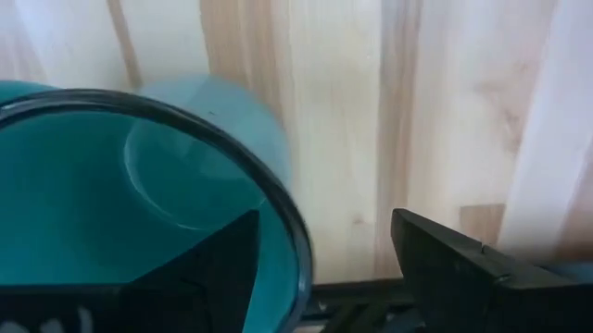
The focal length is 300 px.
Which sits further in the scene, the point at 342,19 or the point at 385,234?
the point at 385,234

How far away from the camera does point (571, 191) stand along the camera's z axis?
0.183 m

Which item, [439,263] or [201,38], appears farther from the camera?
[201,38]

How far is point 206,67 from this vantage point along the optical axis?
15.1 centimetres

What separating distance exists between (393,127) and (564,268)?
0.161 meters

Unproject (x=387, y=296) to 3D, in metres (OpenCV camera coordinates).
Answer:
(0.060, 0.085, 0.200)

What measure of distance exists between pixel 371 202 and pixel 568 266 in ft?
0.484

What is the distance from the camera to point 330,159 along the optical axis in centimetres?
17.2

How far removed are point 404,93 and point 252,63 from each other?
80mm

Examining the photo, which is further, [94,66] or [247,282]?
[94,66]

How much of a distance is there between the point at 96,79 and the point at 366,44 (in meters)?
0.136

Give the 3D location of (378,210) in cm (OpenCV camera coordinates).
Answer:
(5.0, 2.6, 18.6)

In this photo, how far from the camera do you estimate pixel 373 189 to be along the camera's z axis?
0.180 m

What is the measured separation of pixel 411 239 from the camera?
3.58 inches

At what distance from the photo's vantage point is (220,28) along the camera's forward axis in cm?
14.4

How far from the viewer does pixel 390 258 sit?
0.201 meters

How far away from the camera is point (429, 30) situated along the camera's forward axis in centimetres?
14.7
